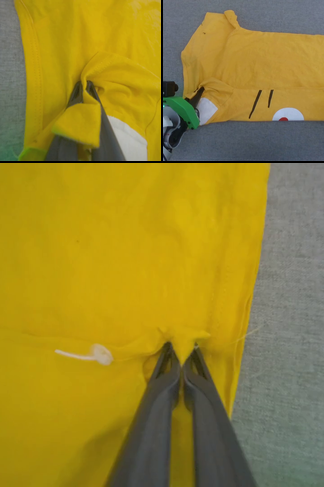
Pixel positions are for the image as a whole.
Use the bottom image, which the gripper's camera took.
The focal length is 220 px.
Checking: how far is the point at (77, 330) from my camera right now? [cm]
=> It's roughly 10.9 centimeters from the lens.
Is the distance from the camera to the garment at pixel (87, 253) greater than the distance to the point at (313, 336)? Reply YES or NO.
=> YES.
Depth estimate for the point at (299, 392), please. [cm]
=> Somewhere near 8.5 centimeters.
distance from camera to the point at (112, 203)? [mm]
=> The depth is 126 millimeters.
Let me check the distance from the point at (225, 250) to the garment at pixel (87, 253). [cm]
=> Roughly 7.1 centimeters in a straight line.
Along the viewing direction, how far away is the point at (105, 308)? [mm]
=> Estimated at 109 millimeters.
